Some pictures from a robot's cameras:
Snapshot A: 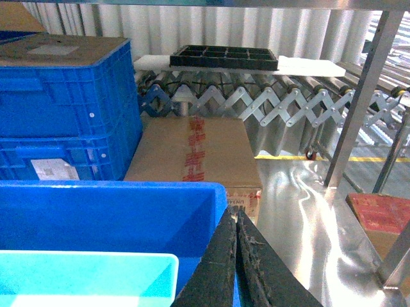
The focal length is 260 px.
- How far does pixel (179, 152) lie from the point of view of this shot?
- 812mm
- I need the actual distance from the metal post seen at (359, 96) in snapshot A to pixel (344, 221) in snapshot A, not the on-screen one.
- 395mm
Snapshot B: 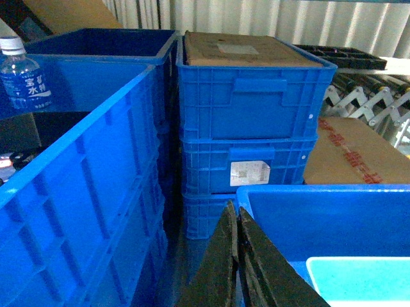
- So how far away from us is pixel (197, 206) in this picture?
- 655mm
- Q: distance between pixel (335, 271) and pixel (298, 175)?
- 302mm
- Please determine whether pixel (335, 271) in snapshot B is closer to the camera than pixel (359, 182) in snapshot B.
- yep
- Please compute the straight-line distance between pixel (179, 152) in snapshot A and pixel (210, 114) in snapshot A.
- 310mm
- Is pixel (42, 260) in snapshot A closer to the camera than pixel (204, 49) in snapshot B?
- yep
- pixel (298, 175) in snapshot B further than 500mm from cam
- yep
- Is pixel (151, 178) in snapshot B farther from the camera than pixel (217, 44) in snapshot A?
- nope
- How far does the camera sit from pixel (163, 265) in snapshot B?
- 661mm
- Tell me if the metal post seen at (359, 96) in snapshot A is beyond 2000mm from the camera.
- nope
